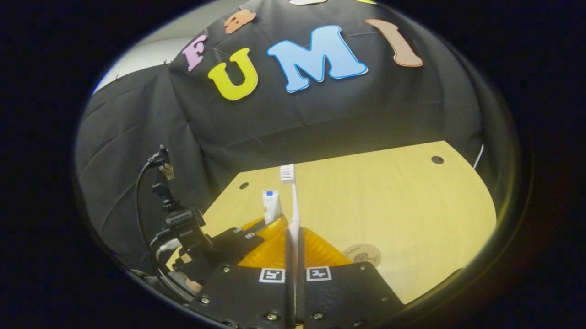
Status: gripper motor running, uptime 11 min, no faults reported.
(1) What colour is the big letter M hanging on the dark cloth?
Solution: Light blue
(2) The light wooden table at pixel (x=389, y=201) — depth?
Solution: 33.3 cm
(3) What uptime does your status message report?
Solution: The reported uptime is 11 min.
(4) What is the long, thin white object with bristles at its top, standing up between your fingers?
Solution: It is a toothbrush.
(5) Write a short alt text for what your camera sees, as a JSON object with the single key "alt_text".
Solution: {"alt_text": "Fisheye view of a gripper with a toothbrush in front of a light wooden table, with colourful letters on a black curtain behind."}
